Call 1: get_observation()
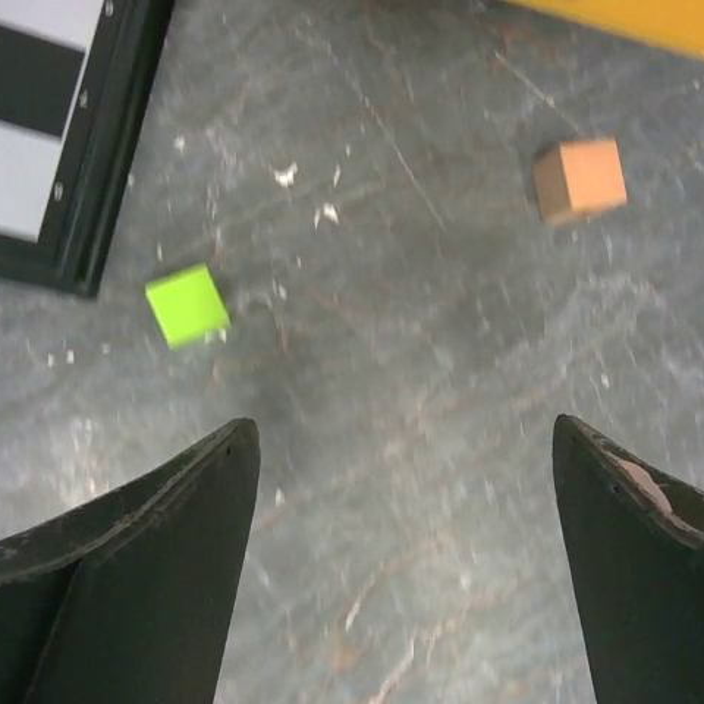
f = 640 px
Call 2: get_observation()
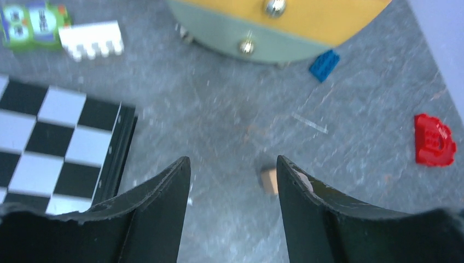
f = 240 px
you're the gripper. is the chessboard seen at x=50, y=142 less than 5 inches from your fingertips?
nope

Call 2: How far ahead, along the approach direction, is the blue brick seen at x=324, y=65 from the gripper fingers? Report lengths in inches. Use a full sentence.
Along the gripper's pointing direction, the blue brick seen at x=324, y=65 lies ahead of the fingertips by 10.4 inches.

